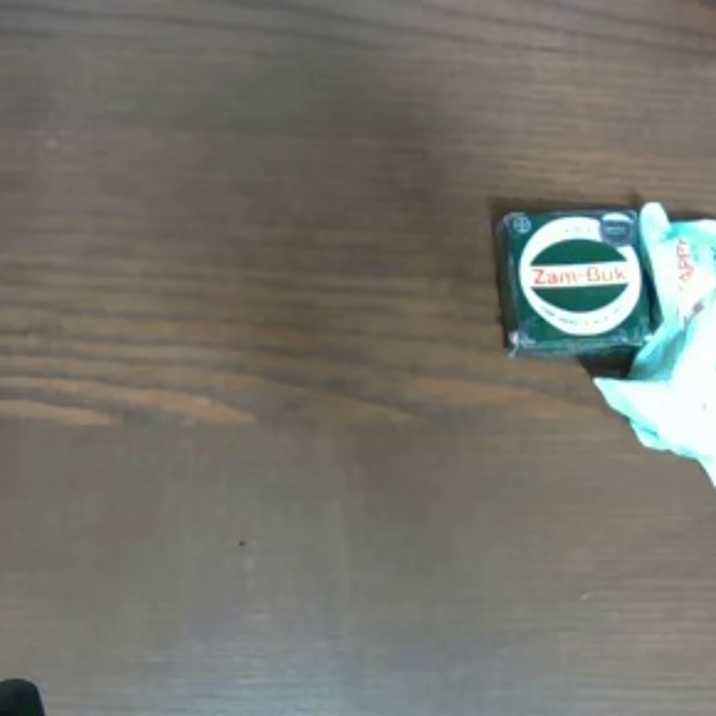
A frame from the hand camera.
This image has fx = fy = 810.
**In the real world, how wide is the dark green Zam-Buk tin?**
6.4 cm.

